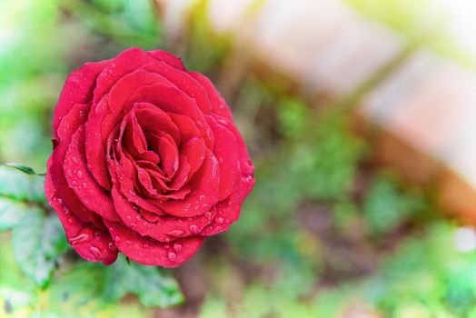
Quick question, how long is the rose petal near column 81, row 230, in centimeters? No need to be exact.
Around 4cm, longest side.
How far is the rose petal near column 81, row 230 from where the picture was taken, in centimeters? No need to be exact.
Estimated at 35cm.
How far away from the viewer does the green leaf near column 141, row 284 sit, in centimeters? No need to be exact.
41cm.
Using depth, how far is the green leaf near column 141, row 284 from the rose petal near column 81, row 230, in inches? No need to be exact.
Around 3in, point to point.
